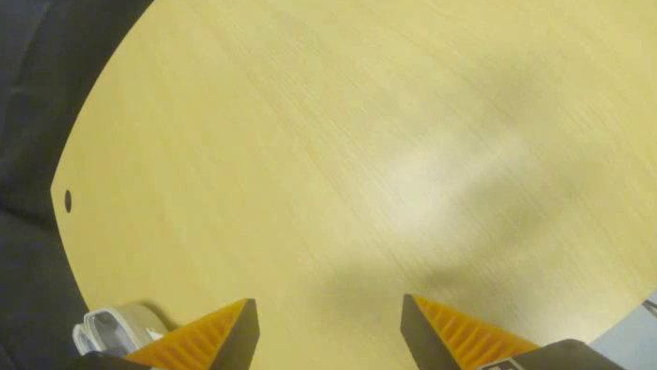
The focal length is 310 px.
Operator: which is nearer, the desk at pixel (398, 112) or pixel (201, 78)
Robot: The desk at pixel (398, 112).
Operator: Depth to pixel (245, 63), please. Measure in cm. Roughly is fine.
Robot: 26 centimeters.
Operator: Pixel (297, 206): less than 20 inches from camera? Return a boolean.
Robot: True
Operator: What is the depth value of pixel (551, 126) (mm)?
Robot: 160 millimeters.
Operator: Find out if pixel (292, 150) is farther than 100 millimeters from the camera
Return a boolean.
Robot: True
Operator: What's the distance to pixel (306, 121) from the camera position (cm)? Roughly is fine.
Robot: 23 centimeters.
